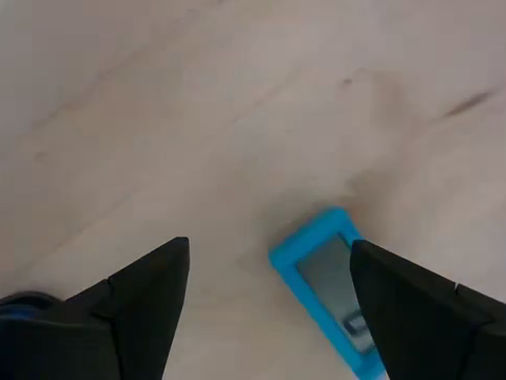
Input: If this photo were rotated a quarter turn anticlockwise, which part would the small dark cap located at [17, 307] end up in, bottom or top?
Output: Bottom
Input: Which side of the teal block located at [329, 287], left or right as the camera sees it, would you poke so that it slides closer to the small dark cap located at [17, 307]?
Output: Right
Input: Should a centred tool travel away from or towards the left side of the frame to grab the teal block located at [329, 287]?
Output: Away from
